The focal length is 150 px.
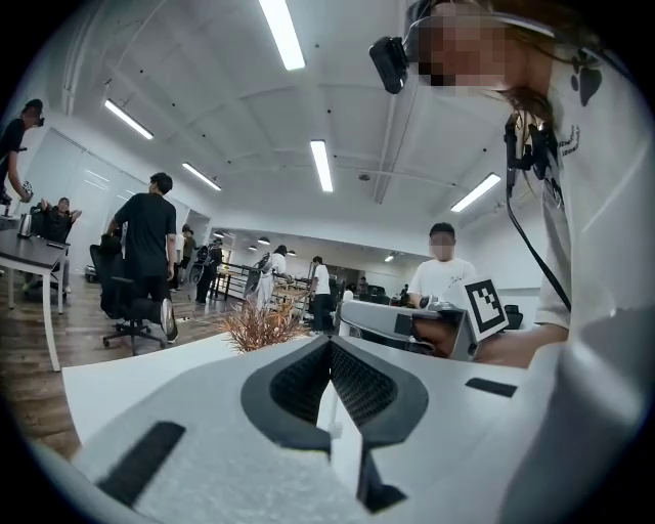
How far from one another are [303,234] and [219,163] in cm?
341.7

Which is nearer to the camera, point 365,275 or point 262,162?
point 262,162

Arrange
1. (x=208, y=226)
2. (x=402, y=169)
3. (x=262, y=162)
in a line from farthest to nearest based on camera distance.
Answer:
(x=208, y=226), (x=262, y=162), (x=402, y=169)

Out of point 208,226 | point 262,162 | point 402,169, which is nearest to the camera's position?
point 402,169

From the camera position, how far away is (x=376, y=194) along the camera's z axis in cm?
391.0

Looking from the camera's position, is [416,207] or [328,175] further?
[416,207]

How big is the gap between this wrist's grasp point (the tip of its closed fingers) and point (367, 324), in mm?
64

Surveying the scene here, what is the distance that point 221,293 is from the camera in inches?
169.94

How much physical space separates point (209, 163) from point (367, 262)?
5903mm

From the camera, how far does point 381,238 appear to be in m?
3.96

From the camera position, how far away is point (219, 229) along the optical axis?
494.9 cm

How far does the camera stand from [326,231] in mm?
4184

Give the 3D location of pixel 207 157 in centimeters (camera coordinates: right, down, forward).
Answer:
(-349.5, -298.6, 328.2)

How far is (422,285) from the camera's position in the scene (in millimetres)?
1061

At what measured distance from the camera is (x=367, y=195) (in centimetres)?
415.5

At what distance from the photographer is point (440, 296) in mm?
916

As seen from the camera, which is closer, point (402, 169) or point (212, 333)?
point (212, 333)

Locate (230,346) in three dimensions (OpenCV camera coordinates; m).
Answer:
(-0.419, 0.372, 0.549)

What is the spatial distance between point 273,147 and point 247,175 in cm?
172.2

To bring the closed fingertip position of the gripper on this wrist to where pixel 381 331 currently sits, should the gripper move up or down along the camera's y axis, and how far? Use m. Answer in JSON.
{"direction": "down", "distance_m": 0.024}

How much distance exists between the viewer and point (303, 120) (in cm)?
233.1

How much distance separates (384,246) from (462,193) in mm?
2350

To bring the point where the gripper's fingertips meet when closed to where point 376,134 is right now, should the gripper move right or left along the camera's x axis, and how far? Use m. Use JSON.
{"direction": "right", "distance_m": 0.873}

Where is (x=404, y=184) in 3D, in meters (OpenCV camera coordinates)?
(1.860, -1.837, 3.314)

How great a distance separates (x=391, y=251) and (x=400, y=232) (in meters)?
0.57

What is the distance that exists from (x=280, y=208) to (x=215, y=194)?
111.45 inches

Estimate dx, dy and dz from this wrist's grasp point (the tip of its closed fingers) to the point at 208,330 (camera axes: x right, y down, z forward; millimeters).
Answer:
(-2009, 1118, 1958)
